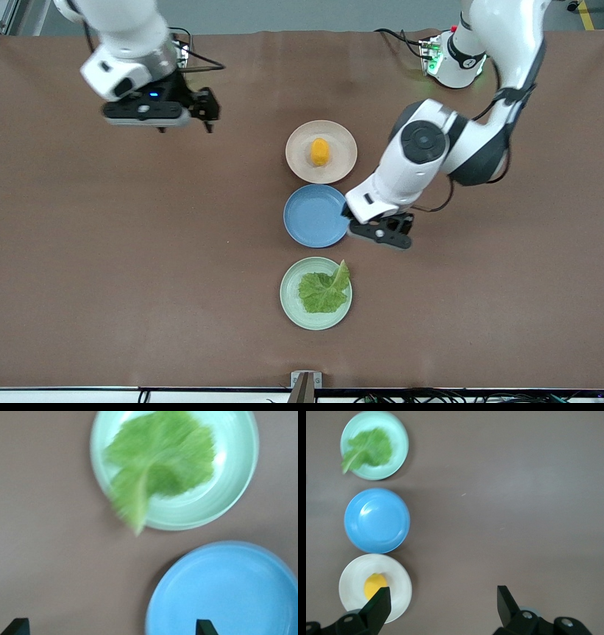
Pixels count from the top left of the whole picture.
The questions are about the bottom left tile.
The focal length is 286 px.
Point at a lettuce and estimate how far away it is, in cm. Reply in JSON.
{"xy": [161, 461], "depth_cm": 34.1}
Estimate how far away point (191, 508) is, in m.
0.352
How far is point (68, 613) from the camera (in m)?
0.359
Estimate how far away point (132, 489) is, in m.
0.333
